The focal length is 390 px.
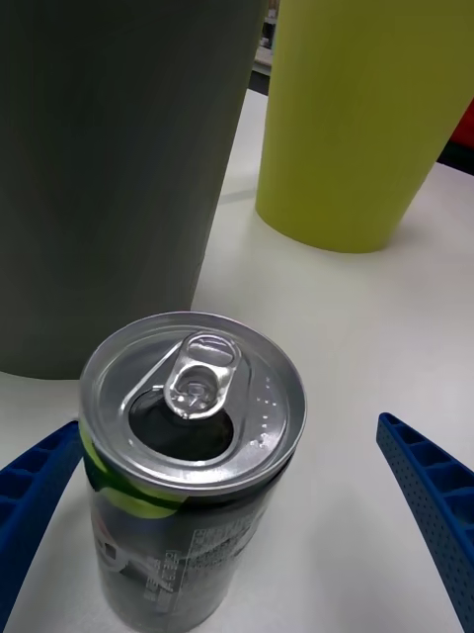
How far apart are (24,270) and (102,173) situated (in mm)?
54

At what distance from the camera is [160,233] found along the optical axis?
0.173 metres

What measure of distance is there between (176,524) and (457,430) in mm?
211

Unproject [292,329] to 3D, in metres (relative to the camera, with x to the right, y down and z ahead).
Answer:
(0.041, 0.008, 0.278)

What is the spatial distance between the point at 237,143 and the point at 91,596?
2.005 feet

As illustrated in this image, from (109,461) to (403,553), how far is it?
157 mm

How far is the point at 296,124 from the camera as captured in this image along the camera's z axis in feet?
1.085

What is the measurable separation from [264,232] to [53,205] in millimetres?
269

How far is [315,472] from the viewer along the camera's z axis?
193mm

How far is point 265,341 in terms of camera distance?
0.344ft

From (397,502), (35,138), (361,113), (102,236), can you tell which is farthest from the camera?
(361,113)

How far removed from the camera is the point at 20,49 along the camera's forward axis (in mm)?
105

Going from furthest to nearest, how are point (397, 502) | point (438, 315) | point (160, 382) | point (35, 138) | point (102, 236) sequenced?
1. point (438, 315)
2. point (397, 502)
3. point (102, 236)
4. point (35, 138)
5. point (160, 382)

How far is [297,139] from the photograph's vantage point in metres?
0.336

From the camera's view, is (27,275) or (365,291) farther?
(365,291)

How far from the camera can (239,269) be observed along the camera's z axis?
32.7cm

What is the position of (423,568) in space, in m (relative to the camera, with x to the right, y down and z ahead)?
(0.081, 0.108, 0.166)

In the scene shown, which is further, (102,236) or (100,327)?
(100,327)

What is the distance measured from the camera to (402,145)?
315 mm

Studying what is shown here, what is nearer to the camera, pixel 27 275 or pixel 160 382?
pixel 160 382

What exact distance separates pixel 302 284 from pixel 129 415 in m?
0.258

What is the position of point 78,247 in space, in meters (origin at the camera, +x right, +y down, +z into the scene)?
(-0.064, -0.029, 0.156)

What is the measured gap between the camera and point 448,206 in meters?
0.561
